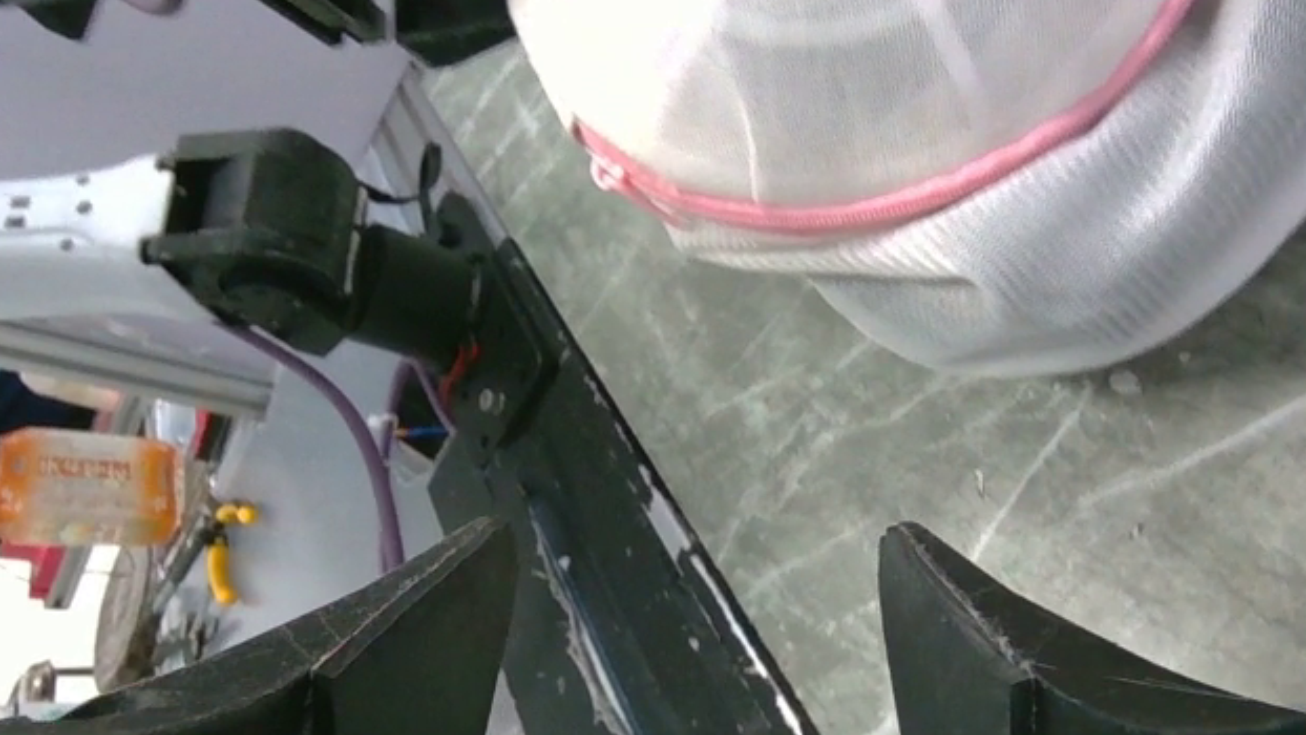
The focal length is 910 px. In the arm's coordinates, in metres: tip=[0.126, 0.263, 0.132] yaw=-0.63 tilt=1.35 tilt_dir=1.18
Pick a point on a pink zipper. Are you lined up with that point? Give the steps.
Pink zipper: pixel (620, 177)
Where the gripper would land if lowered straight down: (1065, 623)
Gap right in the image ≈ -0.028 m
Gap up in the image ≈ 0.086 m
Image right, in the arm's axes = (cos(yaw), sin(yaw)) = (cos(-0.63), sin(-0.63)) = (0.808, -0.589)
Image up, in the arm's axes = (-sin(yaw), cos(yaw)) = (0.589, 0.808)
Move = gap right × image right + gap up × image up = -0.028 × (0.808, -0.589) + 0.086 × (0.589, 0.808) = (0.028, 0.086) m
New position = tip + move = (0.126, 0.263) + (0.028, 0.086) = (0.154, 0.349) m
Distance to move = √(0.028² + 0.086²) = 0.090 m
Lined up (within 0.02 m)? 0.090 ≥ 0.02, so no
